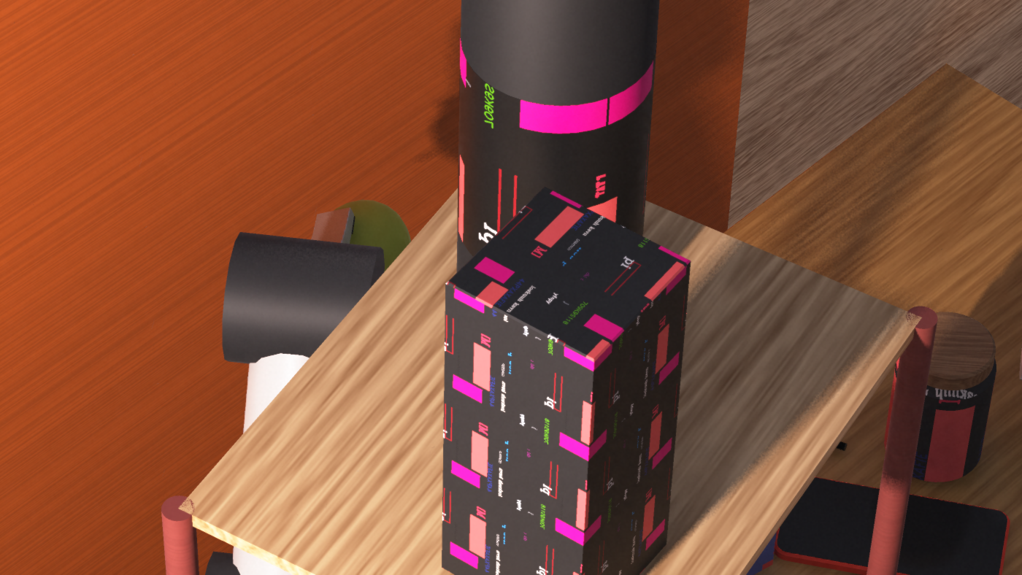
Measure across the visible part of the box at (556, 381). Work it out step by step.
Actual span: about 10.2 cm
Endpoints: (443, 379), (679, 384)
Apparent span = sqrt((679 - 443)^2 + (384 - 379)^2) = 236 px
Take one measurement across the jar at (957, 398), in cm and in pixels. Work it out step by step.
Actual span: about 11.8 cm
Endpoints: (946, 481), (969, 317)
Apparent span = sqrt((969 - 946)^2 + (481 - 317)^2) = 166 px
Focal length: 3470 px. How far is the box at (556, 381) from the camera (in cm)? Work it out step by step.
Depth = focal length * actual span / apparent span = 3470 * 10.2 / 236 = 150.0 cm
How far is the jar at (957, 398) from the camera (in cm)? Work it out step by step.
Depth = focal length * actual span / apparent span = 3470 * 11.8 / 166 = 246.7 cm
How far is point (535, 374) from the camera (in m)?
1.411
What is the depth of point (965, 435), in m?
2.358
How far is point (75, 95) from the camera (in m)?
2.236
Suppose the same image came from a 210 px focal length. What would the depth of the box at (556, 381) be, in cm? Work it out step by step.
Depth = focal length * actual span / apparent span = 210 * 10.2 / 236 = 9.1 cm
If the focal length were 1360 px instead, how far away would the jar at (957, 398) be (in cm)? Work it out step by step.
Depth = focal length * actual span / apparent span = 1360 * 11.8 / 166 = 96.7 cm
